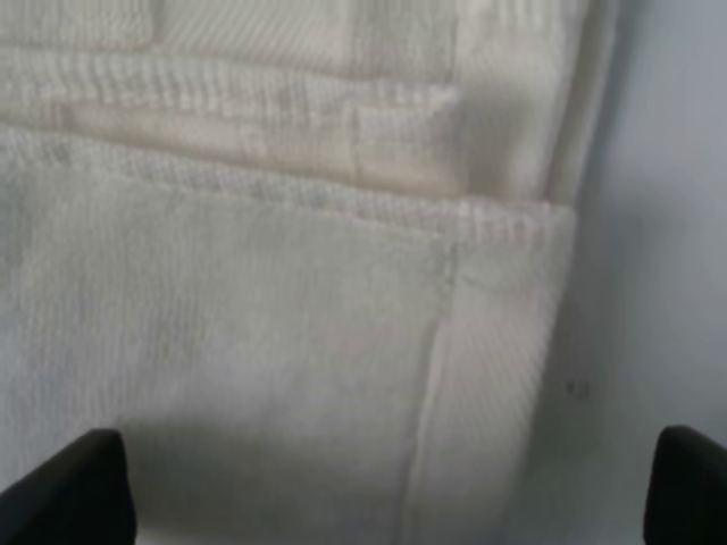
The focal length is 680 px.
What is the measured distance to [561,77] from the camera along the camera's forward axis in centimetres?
11.2

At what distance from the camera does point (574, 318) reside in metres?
0.13

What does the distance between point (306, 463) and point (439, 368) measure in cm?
3.1

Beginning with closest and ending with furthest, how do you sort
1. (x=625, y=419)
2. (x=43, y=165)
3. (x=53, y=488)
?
(x=53, y=488) < (x=43, y=165) < (x=625, y=419)

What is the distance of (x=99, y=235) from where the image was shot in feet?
0.38

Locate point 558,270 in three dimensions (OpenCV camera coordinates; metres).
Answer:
(0.032, -0.001, 0.110)

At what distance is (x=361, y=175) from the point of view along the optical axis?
11.3cm

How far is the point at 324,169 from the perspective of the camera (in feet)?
0.37

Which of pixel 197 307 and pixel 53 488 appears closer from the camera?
pixel 53 488

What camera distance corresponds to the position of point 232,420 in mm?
125

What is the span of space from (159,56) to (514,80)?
5.9 cm

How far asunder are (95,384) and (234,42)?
0.07 metres

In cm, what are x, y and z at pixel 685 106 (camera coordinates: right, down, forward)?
(5.5, -2.9, 11.7)

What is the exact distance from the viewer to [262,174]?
0.11 m

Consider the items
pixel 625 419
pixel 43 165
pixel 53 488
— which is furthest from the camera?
pixel 625 419

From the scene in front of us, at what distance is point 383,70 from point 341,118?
1.3 centimetres

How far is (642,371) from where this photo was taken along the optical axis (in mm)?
132

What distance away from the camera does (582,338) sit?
0.427 ft

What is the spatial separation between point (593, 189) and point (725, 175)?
2.2 centimetres

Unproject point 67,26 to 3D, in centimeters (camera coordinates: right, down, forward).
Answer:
(-4.8, -4.1, 11.3)

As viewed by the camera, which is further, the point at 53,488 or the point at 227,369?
the point at 227,369

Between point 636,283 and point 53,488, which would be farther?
point 636,283

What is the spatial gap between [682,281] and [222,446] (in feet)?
0.29
